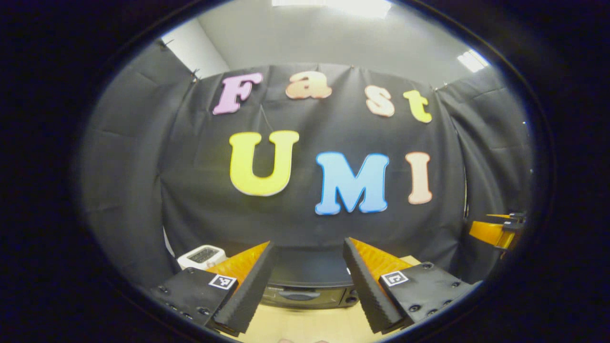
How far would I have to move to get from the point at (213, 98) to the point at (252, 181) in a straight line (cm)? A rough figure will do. The direct distance between the point at (213, 98) and the point at (252, 181) works out to 55 cm.
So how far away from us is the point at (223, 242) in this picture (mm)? The point at (223, 242) is at a depth of 580 mm.
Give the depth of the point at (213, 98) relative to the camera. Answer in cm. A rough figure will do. The point at (213, 98) appears at a camera distance of 59 cm.
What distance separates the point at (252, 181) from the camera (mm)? Seen from the camera, the point at (252, 181) lies at a depth of 571 mm.
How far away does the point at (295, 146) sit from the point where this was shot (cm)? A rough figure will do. The point at (295, 146) appears at a camera distance of 57 cm.
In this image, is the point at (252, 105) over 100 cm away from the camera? No
